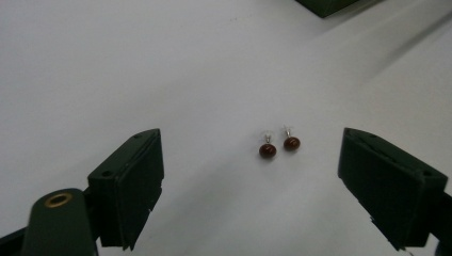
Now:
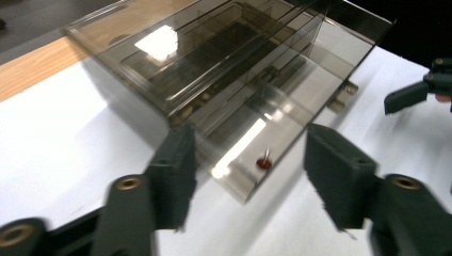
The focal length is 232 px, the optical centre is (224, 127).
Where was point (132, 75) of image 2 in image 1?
out of view
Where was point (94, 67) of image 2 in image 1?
out of view
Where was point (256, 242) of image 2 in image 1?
[390, 66]
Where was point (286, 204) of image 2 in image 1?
[414, 50]
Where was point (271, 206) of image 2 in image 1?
[400, 49]
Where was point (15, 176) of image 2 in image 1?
out of view
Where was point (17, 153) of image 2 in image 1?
out of view
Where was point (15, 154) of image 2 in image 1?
out of view
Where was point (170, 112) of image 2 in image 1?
out of view
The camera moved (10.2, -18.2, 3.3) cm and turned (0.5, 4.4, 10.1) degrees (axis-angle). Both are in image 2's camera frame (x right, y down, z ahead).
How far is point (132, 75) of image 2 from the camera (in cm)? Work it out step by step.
Match in image 1: out of view, so can't triangulate
Depth by eye ≈ 15.8 cm
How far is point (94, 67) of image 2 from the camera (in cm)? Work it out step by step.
Match in image 1: out of view, so can't triangulate
Depth by eye ≈ 18.8 cm
